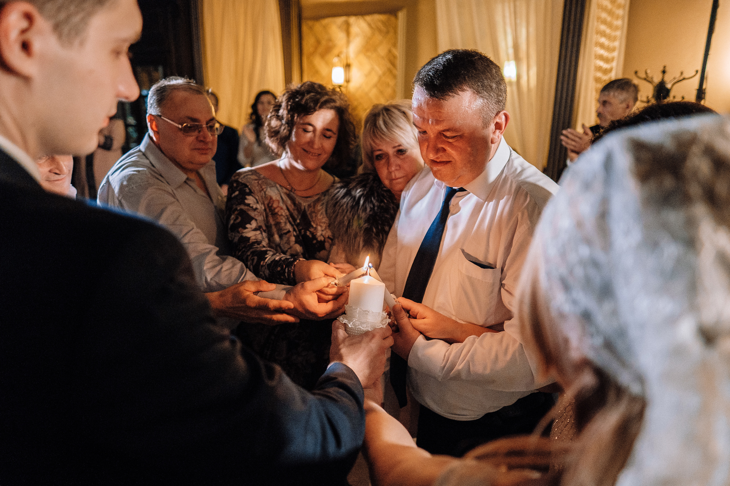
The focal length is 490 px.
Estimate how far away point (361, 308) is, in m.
0.875
